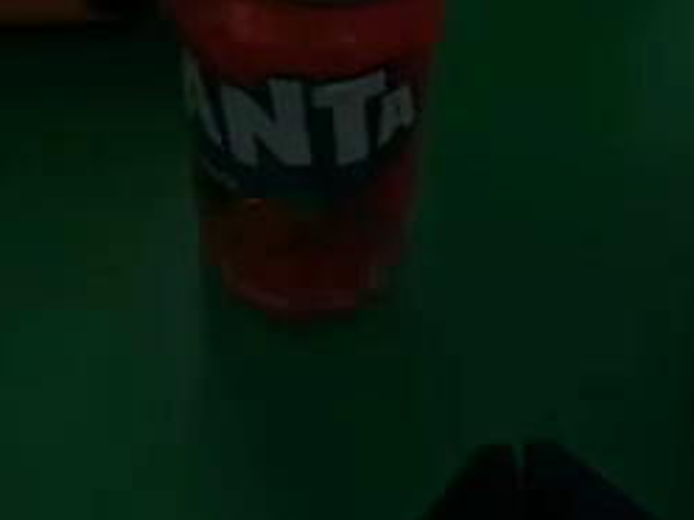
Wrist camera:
**Question:** Does the point at column 594, row 362 or the point at column 211, row 174 sit farther from the camera?
**Answer:** The point at column 594, row 362

**Question:** Figure out whether the point at column 236, row 241 or the point at column 527, row 29 is nearer the camera.
**Answer:** The point at column 236, row 241

**Question:** What depth would a depth sensor at the camera report for the point at column 60, row 247?
**Answer:** 299 millimeters

**Question:** What's the camera depth reading for the point at column 432, row 331?
**Answer:** 290 millimeters

